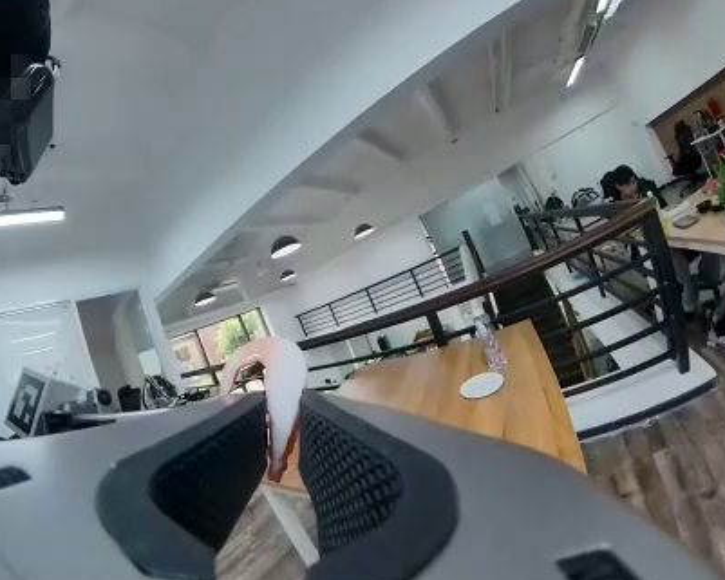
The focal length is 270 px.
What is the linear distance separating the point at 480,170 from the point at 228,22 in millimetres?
5925

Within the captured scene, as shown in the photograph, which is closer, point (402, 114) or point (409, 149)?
point (402, 114)

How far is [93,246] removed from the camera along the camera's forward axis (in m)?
2.326

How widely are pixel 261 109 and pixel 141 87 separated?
127.5 cm

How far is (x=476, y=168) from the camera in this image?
6074mm

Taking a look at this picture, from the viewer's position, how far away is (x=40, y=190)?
151.6 centimetres

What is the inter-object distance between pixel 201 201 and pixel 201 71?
1293 mm

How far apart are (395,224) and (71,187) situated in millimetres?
6688

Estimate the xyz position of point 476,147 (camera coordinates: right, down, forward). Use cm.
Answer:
(274.3, -316.1, 587.1)

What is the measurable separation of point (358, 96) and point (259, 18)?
49.19 inches

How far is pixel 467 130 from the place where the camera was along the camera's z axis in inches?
227.16

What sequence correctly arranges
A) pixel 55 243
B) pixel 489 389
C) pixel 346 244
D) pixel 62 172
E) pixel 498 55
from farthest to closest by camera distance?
pixel 346 244 > pixel 498 55 > pixel 55 243 > pixel 62 172 > pixel 489 389

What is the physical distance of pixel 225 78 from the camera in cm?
173.3

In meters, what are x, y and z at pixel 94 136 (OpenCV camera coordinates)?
(-2.502, -1.500, 1.578)

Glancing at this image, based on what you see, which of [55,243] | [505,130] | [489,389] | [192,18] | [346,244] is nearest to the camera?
[489,389]

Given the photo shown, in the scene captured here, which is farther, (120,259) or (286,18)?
(120,259)

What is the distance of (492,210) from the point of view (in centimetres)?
675.0

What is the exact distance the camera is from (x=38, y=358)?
5.131 ft

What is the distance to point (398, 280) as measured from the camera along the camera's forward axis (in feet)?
23.609

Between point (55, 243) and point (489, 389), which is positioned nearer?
point (489, 389)

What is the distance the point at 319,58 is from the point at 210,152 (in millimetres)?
1285

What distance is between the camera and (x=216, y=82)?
177.0 centimetres

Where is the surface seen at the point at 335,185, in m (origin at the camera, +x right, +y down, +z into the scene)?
(-0.525, -2.282, 5.717)
